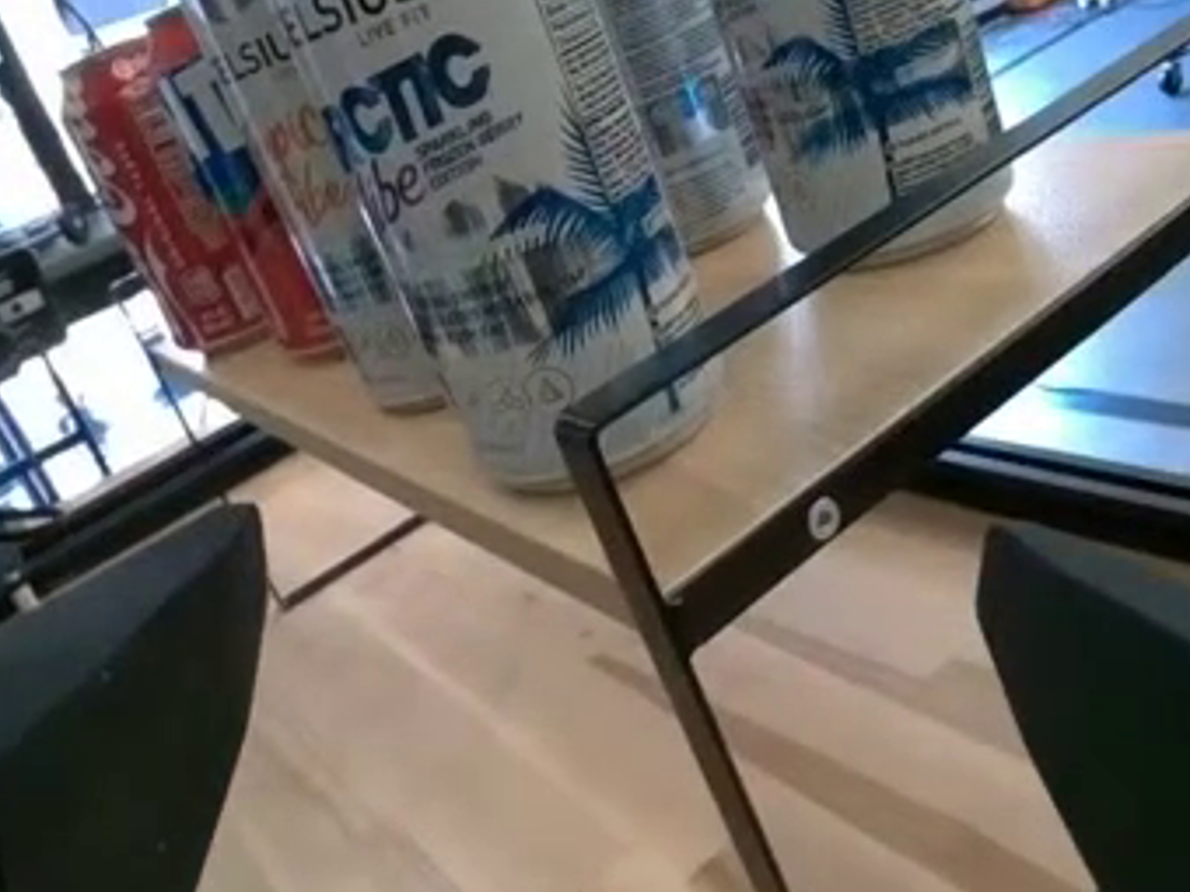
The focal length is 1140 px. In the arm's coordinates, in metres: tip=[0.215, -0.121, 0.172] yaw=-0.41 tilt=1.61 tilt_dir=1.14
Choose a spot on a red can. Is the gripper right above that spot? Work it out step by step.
Red can: pixel (176, 229)
Where the gripper would land: below the image
Gap right in the image ~ -0.157 m
Gap up in the image ~ 0.351 m
Image right, in the arm's axes = (cos(yaw), sin(yaw)) = (cos(-0.41), sin(-0.41)) = (0.917, -0.399)
Image up, in the arm's axes = (-sin(yaw), cos(yaw)) = (0.399, 0.917)
Move = gap right * image right + gap up * image up = -0.157 * (0.917, -0.399) + 0.351 * (0.399, 0.917) = (-0.004, 0.385) m
Target = tip + move = (0.215, -0.121) + (-0.004, 0.385) = (0.211, 0.264) m
Distance to move = sqrt((-0.004)**2 + 0.385**2) = 0.385 m
Lined up (within 0.02 m)? 0.385 >= 0.02, so no
